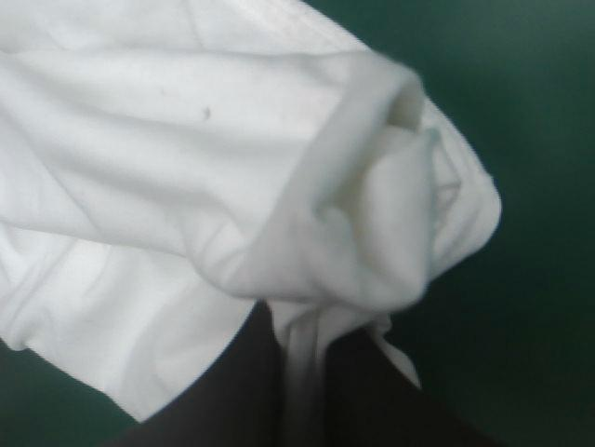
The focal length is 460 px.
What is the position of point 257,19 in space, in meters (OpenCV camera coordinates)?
(-0.010, -0.047, 0.118)

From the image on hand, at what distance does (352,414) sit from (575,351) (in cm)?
6.4

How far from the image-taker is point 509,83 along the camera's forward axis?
0.317 feet

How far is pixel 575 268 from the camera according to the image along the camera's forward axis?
0.098 metres

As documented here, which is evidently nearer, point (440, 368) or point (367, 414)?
point (367, 414)

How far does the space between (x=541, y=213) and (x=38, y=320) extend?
178mm

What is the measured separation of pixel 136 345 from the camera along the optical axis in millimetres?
164

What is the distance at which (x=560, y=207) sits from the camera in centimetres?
9.7

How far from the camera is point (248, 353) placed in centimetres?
8.6

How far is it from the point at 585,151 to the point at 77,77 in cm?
12.5

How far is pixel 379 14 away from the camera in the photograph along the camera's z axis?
10.8 cm

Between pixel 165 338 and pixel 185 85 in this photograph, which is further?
pixel 165 338

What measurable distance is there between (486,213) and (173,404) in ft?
0.247

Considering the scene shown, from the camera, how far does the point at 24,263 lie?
0.184 metres

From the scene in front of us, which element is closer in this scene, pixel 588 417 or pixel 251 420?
pixel 251 420

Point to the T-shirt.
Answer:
[187,140]

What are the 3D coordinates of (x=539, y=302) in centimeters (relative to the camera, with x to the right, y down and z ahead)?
(5.5, 2.2, 10.4)

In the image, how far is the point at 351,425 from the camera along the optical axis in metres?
0.064
